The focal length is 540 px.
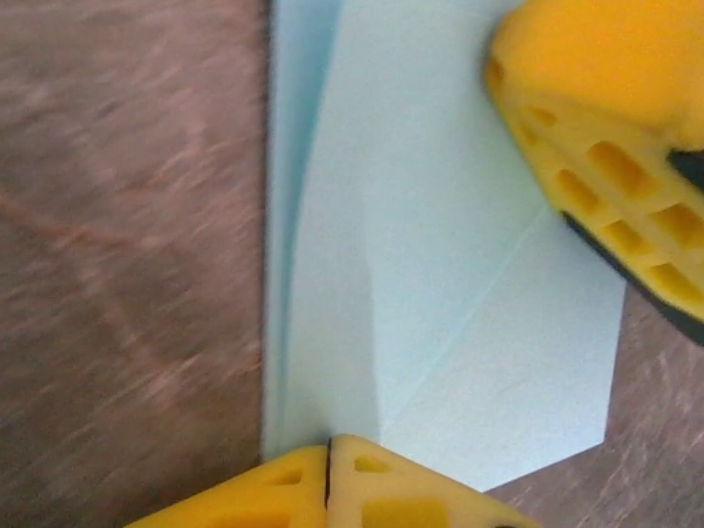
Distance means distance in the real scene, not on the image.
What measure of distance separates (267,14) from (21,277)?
0.047 meters

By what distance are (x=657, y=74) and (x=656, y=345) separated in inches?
4.04

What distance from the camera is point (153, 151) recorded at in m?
0.068

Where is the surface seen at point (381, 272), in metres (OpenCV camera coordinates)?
(0.005, 0.002, 0.092)

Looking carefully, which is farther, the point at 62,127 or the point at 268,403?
the point at 268,403

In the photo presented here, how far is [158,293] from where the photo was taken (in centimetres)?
7.2

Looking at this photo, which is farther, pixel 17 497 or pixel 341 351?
pixel 341 351

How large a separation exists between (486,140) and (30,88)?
73mm

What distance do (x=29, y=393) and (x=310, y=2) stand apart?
0.064 meters

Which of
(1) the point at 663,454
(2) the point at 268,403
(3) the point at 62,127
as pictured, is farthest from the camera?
(1) the point at 663,454

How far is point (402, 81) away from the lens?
88 mm

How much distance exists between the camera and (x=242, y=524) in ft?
0.234

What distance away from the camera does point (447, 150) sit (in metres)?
0.095

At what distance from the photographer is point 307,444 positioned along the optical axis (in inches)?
3.54

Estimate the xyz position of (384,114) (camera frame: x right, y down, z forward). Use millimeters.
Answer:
(5, -24, 87)

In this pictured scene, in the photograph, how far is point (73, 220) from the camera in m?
0.064

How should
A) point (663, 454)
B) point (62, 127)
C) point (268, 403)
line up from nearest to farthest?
point (62, 127) → point (268, 403) → point (663, 454)

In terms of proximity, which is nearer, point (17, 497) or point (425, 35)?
point (17, 497)

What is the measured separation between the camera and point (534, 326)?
119 mm

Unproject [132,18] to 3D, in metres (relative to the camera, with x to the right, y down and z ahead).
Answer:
(-0.027, -0.030, 0.064)

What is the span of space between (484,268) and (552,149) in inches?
1.01

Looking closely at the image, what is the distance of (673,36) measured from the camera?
0.233 ft
